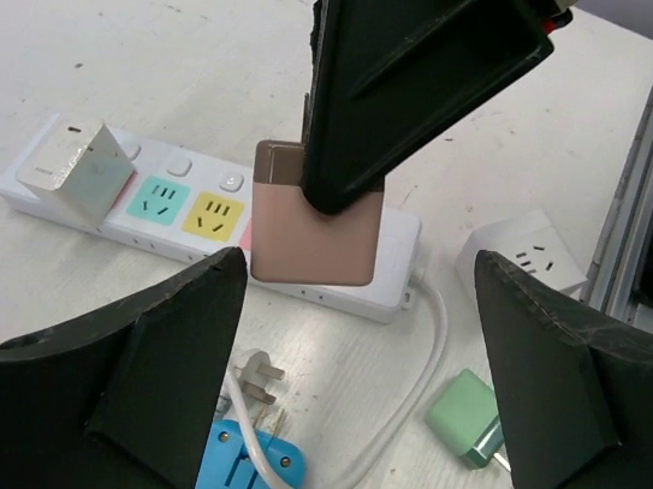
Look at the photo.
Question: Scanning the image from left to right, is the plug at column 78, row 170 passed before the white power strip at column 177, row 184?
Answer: Yes.

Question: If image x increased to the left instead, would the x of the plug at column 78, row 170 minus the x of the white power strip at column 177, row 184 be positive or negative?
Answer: Positive.

